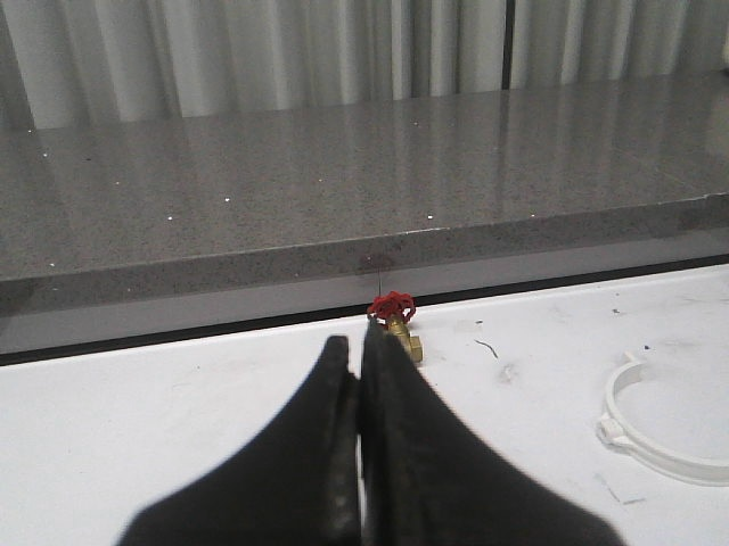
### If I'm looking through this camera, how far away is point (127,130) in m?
1.063 m

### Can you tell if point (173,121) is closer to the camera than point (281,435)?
no

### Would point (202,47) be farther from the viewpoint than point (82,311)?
yes

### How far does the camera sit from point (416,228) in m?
0.600 m

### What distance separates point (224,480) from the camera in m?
0.068 m

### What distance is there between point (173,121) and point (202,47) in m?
0.154 m

